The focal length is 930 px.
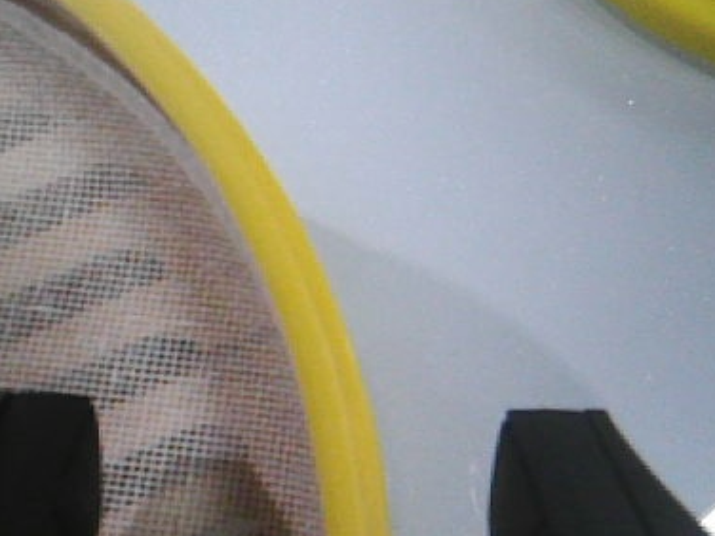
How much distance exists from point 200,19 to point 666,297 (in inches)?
5.62

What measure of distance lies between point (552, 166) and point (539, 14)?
0.042 metres

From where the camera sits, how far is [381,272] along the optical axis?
0.240 meters

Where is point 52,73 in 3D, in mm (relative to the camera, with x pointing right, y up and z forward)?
(-67, 43, 202)

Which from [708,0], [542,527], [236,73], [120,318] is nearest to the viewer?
[542,527]

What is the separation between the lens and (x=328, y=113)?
249 millimetres

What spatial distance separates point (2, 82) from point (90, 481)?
0.424ft

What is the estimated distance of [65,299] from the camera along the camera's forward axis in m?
0.203

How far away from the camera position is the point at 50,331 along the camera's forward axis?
202 mm

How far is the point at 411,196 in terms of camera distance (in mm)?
244

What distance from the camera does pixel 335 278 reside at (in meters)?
0.241

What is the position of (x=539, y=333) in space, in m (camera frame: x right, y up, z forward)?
(0.045, -0.016, 0.236)

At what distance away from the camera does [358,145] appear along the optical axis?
24.7 cm

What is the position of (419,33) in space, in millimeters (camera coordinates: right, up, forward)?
(17, 63, 252)

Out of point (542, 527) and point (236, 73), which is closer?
point (542, 527)

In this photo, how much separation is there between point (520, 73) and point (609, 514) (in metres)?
0.174

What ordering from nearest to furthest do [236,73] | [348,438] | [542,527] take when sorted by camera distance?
1. [542,527]
2. [348,438]
3. [236,73]

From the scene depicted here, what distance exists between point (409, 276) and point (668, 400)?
0.069m

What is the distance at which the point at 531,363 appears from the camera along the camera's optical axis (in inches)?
9.24

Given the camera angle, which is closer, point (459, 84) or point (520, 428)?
point (520, 428)

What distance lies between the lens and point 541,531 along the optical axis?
9.4 cm

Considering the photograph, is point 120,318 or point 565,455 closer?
point 565,455

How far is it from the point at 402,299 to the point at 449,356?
0.061 feet
